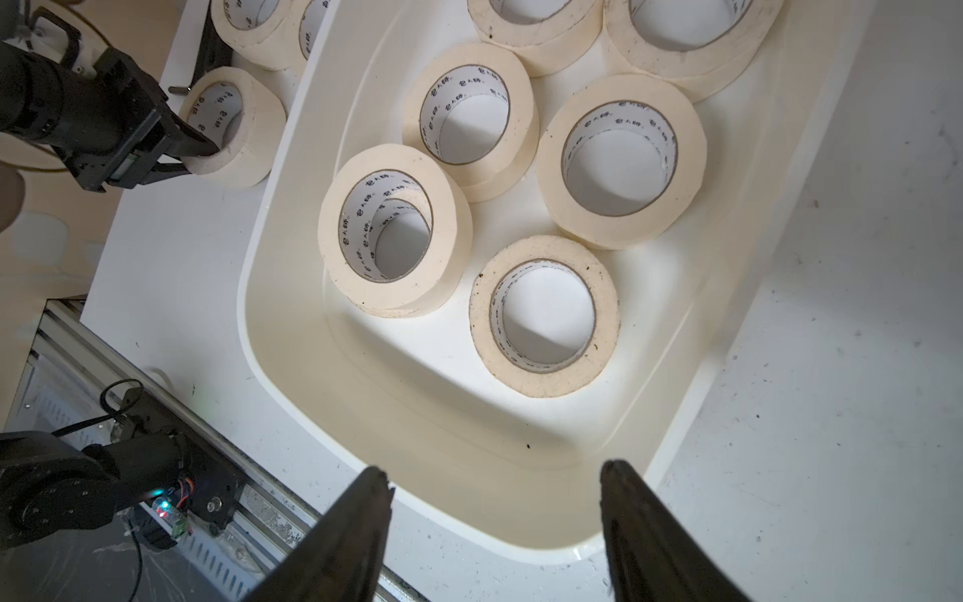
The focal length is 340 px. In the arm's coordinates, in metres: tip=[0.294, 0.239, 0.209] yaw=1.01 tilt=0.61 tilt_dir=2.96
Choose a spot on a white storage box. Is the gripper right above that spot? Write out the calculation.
White storage box: at (493, 458)
Going straight down, the gripper lands at: (547, 393)
Gap right in the picture ≈ -0.047 m
Gap up in the picture ≈ -0.057 m
Picture right, in the arm's axes = (cos(yaw), sin(yaw)) = (cos(1.01), sin(1.01)) = (0.532, 0.847)
Picture up, in the arm's axes = (-sin(yaw), cos(yaw)) = (-0.847, 0.532)
Move = gap right × picture right + gap up × picture up = -0.047 × (0.532, 0.847) + (-0.057) × (-0.847, 0.532) = (0.023, -0.070) m
Target = tip + move = (0.294, 0.239) + (0.023, -0.070) = (0.317, 0.169) m
Length of the move = √(0.023² + (-0.070)²) = 0.074 m
Lined up (within 0.02 m)? 0.074 ≥ 0.02, so no
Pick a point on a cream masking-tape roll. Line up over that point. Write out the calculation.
Cream masking-tape roll: at (549, 42)
Going straight down, the gripper lands at: (547, 393)
Gap right in the picture ≈ 0.004 m
Gap up in the picture ≈ 0.254 m
Picture right, in the arm's axes = (cos(yaw), sin(yaw)) = (cos(1.01), sin(1.01)) = (0.532, 0.847)
Picture up, in the arm's axes = (-sin(yaw), cos(yaw)) = (-0.847, 0.532)
Move = gap right × picture right + gap up × picture up = 0.004 × (0.532, 0.847) + 0.254 × (-0.847, 0.532) = (-0.213, 0.139) m
Target = tip + move = (0.294, 0.239) + (-0.213, 0.139) = (0.081, 0.378) m
Length of the move = √((-0.213)² + 0.139²) = 0.254 m
Lined up before the move (within 0.02 m)? 0.254 ≥ 0.02, so no
